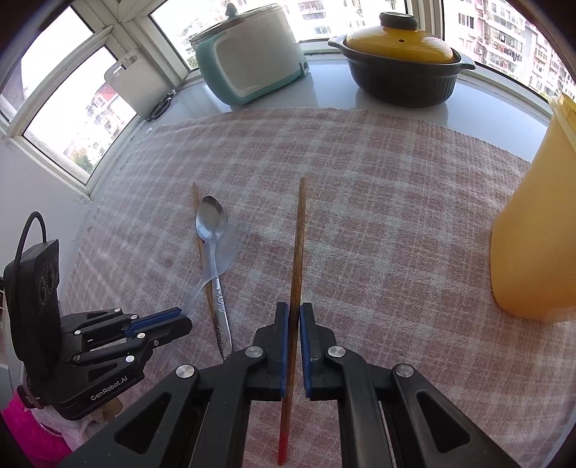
In camera coordinates, the point at (370, 85) has a depth of 21.0 cm.
The depth at the point at (277, 171) is 22.5 cm.
The Euclidean distance from the point at (358, 310) to the point at (277, 171) measures 16.0 cm.
Measured from the camera, the point at (412, 243) is 15.8 cm away.
